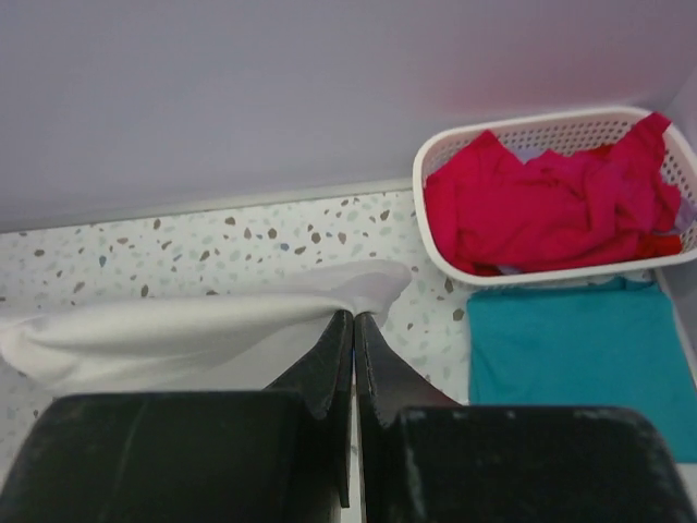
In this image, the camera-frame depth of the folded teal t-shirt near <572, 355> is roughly 20.4 inches.
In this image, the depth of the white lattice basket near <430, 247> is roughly 20.9 inches.
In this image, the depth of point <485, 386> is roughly 20.5 inches.
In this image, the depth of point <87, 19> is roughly 17.5 inches.
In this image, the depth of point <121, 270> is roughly 26.6 inches.
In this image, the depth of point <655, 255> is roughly 20.0 inches.
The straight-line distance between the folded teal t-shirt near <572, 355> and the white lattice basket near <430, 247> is 8.5 inches.
